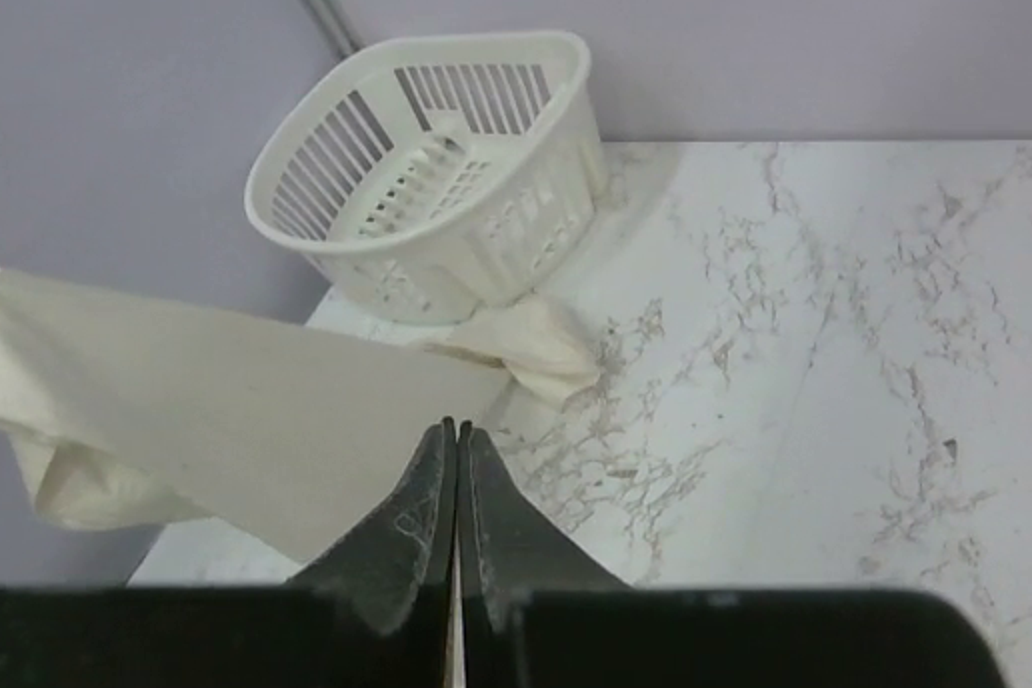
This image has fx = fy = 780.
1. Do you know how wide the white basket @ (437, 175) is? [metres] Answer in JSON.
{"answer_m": 0.408}
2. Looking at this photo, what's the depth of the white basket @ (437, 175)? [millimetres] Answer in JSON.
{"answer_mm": 1025}
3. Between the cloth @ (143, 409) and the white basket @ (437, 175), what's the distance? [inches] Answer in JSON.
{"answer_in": 27.6}
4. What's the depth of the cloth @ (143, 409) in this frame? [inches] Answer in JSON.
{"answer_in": 15.0}
